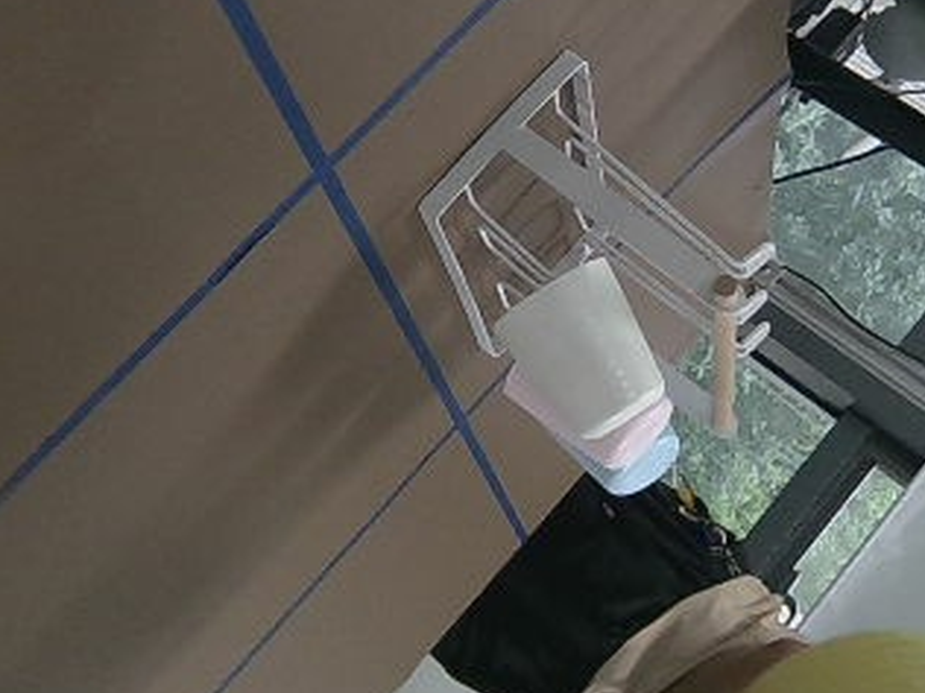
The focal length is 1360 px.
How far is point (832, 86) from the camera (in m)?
1.256
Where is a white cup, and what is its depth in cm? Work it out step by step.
Location: (575, 337)
Opposite edges: (545, 288), (627, 420)
Span in the image = √((627 - 545)² + (420 - 288)²) = 155 px
True span ≈ 8.4 cm
Depth = focal length × true span / span in the image = 1360 × 8.4 / 155 = 73.7 cm
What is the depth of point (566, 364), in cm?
73.5
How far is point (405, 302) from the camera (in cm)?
82.1
